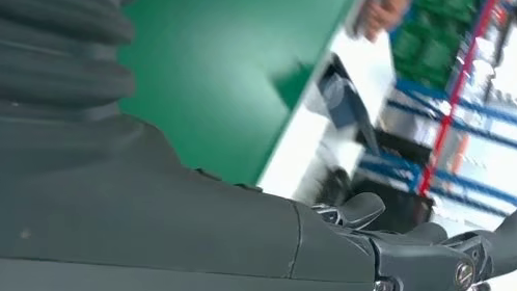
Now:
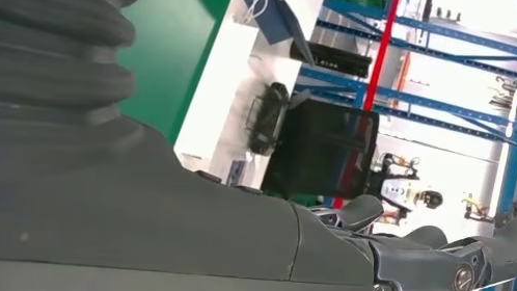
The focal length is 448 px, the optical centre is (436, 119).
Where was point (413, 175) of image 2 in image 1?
hidden
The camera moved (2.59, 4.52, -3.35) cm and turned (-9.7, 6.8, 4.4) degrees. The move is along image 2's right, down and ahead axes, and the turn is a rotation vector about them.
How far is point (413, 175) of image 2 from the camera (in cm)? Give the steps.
Same point in image 1: hidden, so can't triangulate
Depth by eye ≈ 384.8 cm
